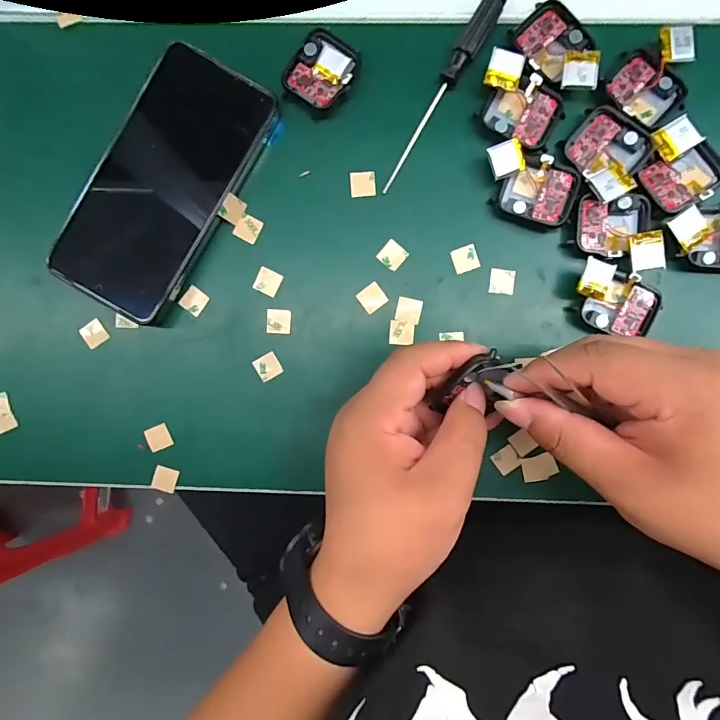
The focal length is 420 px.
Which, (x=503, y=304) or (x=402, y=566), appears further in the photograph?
(x=503, y=304)

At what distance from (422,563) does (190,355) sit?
188mm

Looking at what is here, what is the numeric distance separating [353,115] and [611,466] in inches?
9.63

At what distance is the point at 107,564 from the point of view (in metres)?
1.346

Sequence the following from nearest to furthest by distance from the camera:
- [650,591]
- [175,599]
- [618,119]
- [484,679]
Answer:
[484,679], [650,591], [618,119], [175,599]

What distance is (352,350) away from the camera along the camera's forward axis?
271 mm

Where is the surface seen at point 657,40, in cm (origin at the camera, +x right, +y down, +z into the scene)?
(17.4, -18.6, 24.7)

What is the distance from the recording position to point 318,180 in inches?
10.54

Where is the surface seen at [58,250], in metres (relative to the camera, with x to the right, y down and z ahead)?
(-0.183, -0.066, 0.256)

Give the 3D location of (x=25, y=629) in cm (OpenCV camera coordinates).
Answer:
(-100.7, 81.2, 127.4)

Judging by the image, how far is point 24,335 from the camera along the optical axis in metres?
0.279

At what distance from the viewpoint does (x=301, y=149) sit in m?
0.265

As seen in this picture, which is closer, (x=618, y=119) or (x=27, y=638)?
(x=618, y=119)

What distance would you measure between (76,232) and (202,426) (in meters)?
0.139

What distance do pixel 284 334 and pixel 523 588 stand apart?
20.0 centimetres

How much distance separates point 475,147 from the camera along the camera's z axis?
262 mm

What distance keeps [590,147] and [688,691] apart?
0.275m

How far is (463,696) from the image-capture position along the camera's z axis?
178 millimetres

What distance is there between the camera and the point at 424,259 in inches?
10.54

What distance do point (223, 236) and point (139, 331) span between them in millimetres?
83

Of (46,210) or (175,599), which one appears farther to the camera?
(175,599)

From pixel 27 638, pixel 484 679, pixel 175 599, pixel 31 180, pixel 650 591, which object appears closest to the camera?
pixel 484 679

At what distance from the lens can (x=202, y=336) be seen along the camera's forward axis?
0.275 meters
